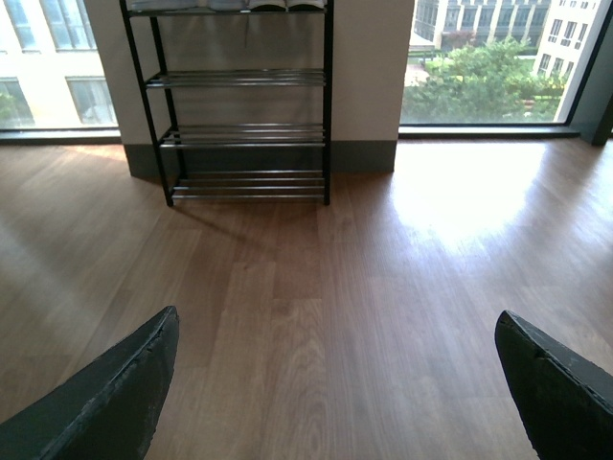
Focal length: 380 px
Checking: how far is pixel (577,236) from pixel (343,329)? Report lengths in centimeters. 77.8 cm
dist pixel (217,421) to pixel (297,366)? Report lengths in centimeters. 16.7 cm
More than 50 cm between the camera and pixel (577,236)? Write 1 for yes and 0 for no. 1
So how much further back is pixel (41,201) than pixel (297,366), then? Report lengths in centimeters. 55.5 cm
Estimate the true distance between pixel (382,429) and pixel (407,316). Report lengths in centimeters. 26.3 cm
